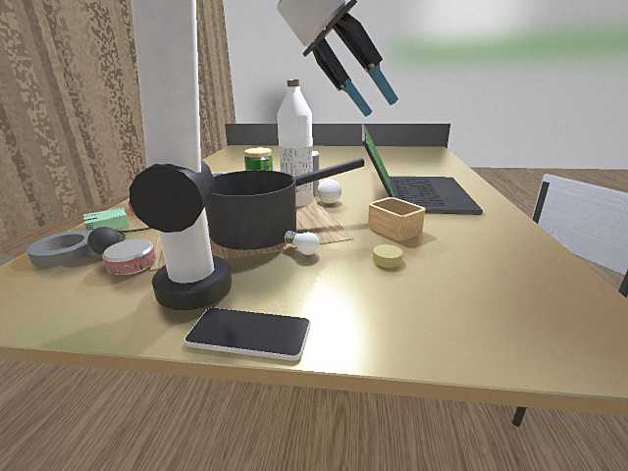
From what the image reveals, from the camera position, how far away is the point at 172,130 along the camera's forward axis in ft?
1.405

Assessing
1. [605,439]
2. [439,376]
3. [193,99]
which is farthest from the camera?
[605,439]

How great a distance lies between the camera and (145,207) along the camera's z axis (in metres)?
0.450

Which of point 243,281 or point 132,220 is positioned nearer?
point 243,281

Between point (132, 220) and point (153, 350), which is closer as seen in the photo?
point (153, 350)

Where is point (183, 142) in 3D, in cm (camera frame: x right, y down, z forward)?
(-16.9, -12.1, 44.2)

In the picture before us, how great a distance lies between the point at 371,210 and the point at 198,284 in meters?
0.411

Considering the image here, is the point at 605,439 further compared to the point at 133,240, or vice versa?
the point at 605,439

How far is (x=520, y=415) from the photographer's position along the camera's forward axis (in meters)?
1.283

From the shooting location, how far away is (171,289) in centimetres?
50.4

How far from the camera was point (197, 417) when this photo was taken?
4.478ft

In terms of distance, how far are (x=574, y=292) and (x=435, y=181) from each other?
603 millimetres

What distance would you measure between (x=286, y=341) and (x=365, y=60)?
372 millimetres

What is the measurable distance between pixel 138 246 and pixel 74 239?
0.692 ft

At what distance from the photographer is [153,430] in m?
1.318

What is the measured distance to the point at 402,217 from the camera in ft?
2.286

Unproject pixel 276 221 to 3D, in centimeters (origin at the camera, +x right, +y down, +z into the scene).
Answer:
(-7.6, -2.9, 68.4)

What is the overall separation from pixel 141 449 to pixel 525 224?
1.465 metres

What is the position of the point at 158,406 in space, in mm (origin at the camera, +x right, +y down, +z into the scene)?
(-648, 713, 1413)

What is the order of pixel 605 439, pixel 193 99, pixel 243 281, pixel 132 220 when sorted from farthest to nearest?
pixel 605 439
pixel 132 220
pixel 243 281
pixel 193 99

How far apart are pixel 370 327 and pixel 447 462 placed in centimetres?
105.5

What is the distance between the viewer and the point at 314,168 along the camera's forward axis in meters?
0.965

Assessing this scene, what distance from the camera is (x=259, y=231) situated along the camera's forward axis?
0.675 meters
